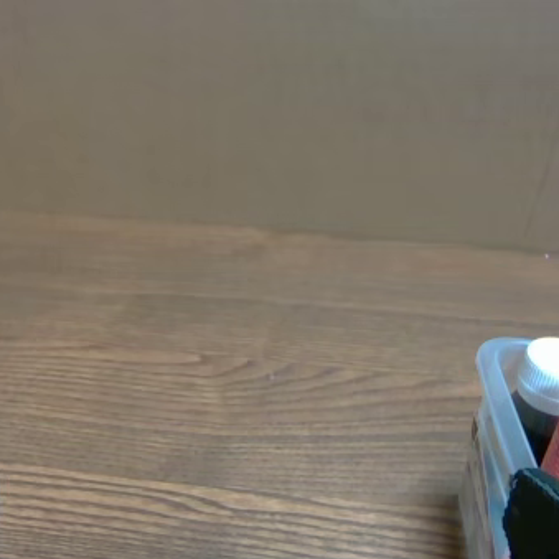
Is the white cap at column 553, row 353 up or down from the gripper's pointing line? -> down
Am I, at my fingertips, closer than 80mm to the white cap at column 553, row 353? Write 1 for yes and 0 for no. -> 0
